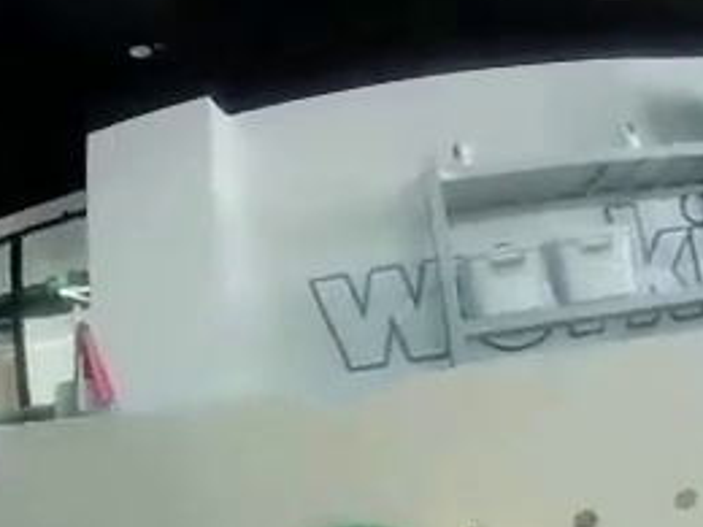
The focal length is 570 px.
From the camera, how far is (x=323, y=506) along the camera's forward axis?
0.117 m

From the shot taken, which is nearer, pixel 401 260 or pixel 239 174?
pixel 401 260

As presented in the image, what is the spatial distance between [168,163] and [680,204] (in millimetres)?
2523

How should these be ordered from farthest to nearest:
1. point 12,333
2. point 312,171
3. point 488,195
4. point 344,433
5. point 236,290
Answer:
point 12,333 > point 312,171 > point 236,290 > point 488,195 > point 344,433

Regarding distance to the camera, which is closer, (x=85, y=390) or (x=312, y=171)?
(x=85, y=390)

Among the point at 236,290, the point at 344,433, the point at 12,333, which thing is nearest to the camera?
the point at 344,433

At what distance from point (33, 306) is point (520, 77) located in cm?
335.9

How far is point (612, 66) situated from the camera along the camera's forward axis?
267.5 cm

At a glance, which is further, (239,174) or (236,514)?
(239,174)

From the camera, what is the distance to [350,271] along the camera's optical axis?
8.813 feet

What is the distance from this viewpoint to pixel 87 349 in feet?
8.000

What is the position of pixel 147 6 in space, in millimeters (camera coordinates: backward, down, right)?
(-2163, -1117, -860)

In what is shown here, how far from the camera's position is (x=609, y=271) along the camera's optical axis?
187.3 cm

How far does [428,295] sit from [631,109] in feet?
4.721

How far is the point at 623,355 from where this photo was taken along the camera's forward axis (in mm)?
114

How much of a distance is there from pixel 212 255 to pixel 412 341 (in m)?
0.998

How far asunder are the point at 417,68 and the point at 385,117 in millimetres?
327

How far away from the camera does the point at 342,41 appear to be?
2595 millimetres

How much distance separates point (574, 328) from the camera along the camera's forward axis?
2404 mm

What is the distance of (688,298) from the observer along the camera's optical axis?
1979mm

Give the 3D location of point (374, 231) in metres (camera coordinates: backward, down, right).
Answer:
(-2.708, -0.154, 0.109)

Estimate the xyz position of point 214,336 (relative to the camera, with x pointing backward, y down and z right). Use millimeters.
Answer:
(-2501, 319, -611)

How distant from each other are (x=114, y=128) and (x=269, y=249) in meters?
1.096
